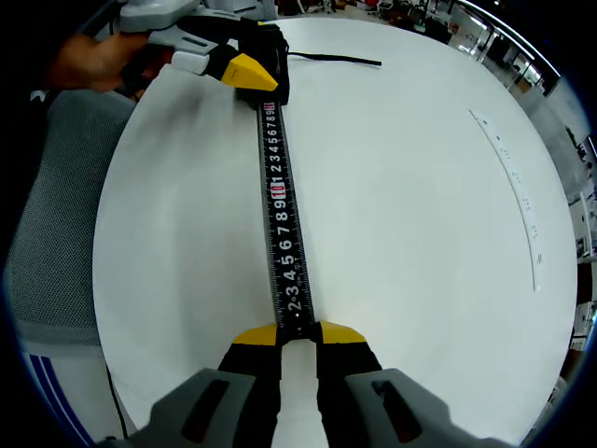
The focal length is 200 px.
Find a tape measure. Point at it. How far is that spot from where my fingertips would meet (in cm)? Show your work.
Where the fingertips would meet: pixel (306, 320), depth ~ 12.5 cm
Tape measure: pixel (289, 277), depth ~ 12.2 cm
Ahead = object depth - fingertip depth = 12.2 - 12.5 = -0.3 cm
Right of the fingertips ~ -1.1 cm
Down from the fingertips ~ -3.2 cm
Distance = sqrt(ahead**2 + right**2 + down**2) = sqrt((-0.3)**2 + (-1.1)**2 + (-3.2)**2) = 3.4 cm
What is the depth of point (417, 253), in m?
0.14
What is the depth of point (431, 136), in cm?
16.6
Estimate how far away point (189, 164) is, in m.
0.17
